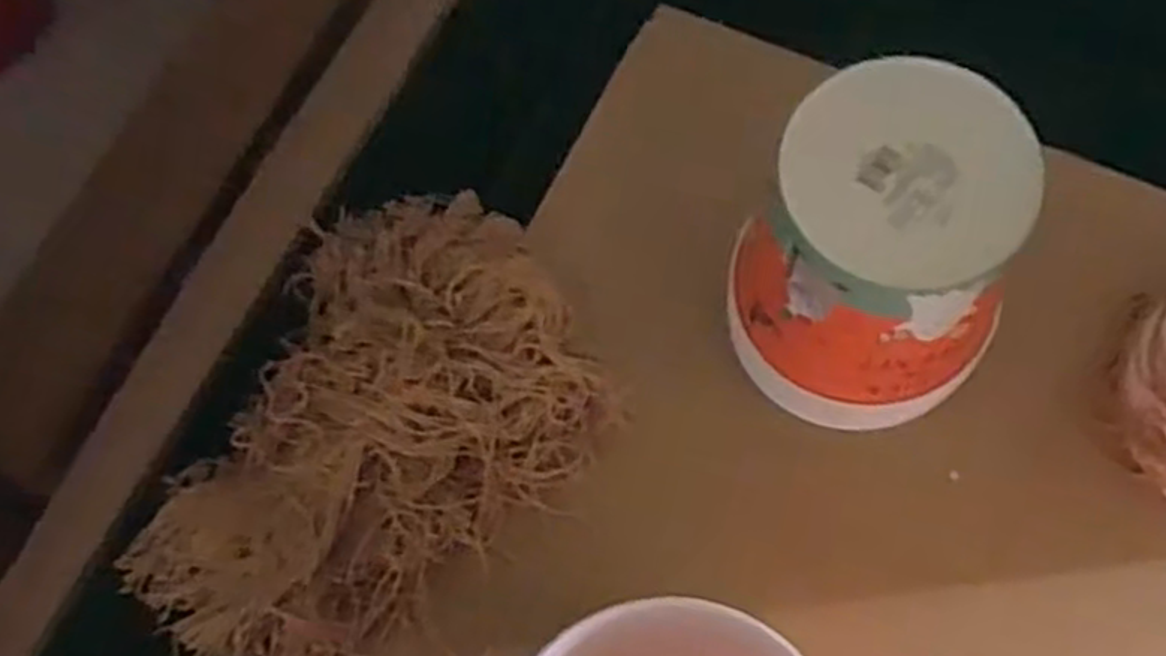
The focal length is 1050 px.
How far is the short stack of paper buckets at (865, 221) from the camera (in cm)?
57.9
